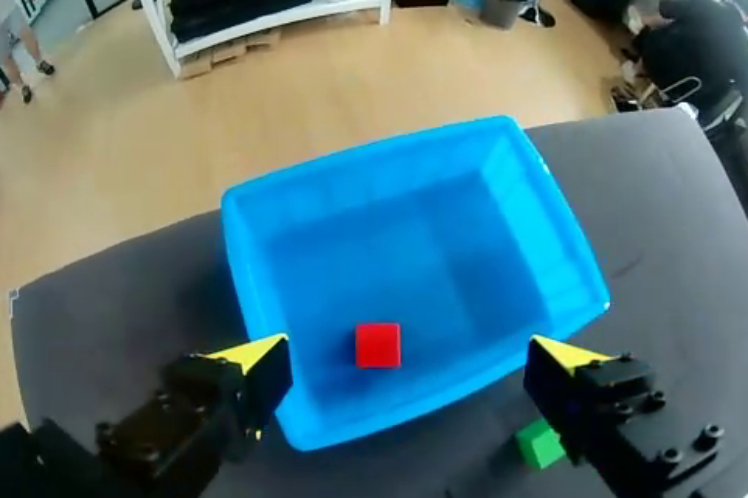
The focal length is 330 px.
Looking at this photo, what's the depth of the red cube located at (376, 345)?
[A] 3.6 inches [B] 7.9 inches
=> [B]
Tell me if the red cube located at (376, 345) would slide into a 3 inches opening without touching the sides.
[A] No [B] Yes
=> [B]
